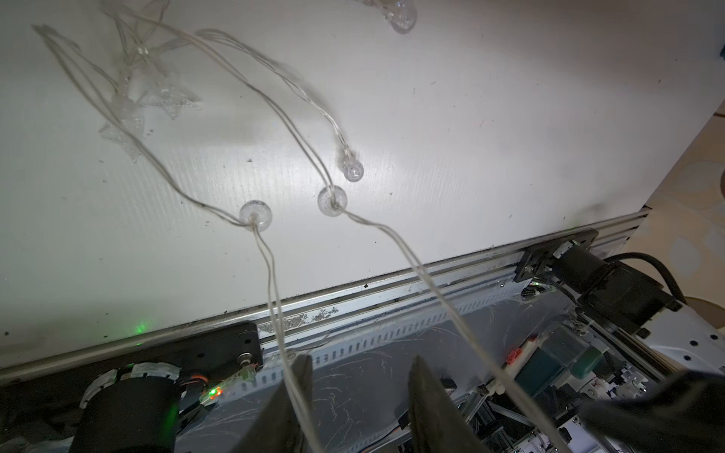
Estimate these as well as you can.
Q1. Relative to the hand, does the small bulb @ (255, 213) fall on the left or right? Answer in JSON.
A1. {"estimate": "left"}

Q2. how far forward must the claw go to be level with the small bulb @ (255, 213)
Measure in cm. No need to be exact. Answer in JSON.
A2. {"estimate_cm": 12}

